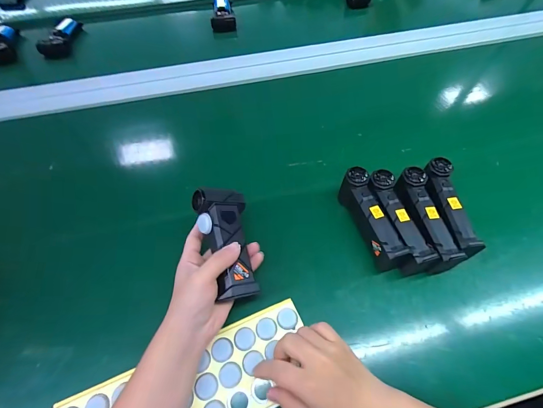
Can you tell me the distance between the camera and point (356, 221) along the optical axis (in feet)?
1.486

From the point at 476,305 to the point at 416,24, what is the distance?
1.241 m

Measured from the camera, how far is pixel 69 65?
846 mm

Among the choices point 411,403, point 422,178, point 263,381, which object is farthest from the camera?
point 422,178

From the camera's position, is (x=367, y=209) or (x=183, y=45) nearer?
(x=367, y=209)

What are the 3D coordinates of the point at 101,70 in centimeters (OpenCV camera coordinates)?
(-55.1, -43.2, 92.9)

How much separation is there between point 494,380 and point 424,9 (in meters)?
1.301

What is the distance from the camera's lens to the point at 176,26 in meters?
1.146

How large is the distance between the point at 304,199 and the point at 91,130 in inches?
39.19

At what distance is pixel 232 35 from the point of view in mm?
845

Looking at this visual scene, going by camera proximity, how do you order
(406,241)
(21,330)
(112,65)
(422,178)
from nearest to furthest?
1. (406,241)
2. (422,178)
3. (21,330)
4. (112,65)

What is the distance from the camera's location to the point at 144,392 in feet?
0.965

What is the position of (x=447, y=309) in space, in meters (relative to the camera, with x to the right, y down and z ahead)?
(0.245, 0.147, 0.399)

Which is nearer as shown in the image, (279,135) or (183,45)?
(279,135)

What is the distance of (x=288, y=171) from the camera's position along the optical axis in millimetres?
573

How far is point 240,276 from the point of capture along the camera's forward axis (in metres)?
0.368

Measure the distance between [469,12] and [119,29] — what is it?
1224mm

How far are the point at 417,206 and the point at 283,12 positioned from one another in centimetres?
97.4

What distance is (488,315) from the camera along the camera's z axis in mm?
394

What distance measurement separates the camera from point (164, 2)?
93.2 centimetres

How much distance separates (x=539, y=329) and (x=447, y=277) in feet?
0.397

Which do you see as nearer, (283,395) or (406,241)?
(283,395)

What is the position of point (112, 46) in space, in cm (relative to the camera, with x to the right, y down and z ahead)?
(-51.9, -51.5, 93.7)
